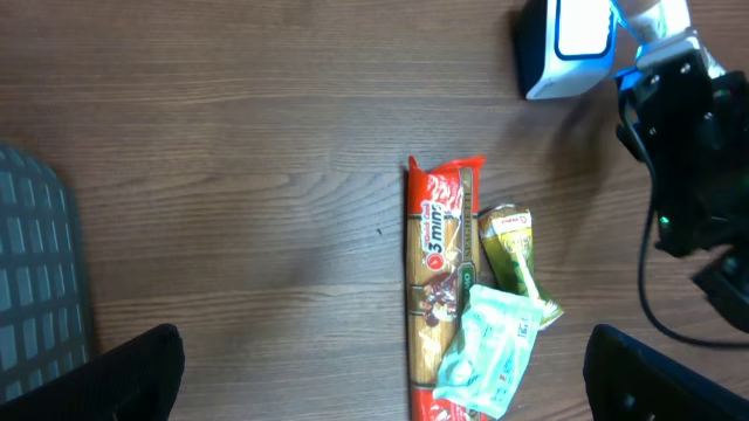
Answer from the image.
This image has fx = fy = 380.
[request] How far is it, along the gripper's heading, from the fingertips to the blue-white packet at 485,361 (cm)?
[reply] In the pointing direction, the distance still to close between the jaws and the blue-white packet at 485,361 is 20.7 cm.
[request] I need to line up with the blue-white packet at 485,361. How far sideways (cm)?
[reply] The left-right offset of the blue-white packet at 485,361 with respect to the end effector is 11.1 cm to the right.
[request] In the robot's wrist image, does the tool tip move up or down to aim at the blue-white packet at 485,361?
[reply] To be aimed dead at the blue-white packet at 485,361, I should move in my camera view down.
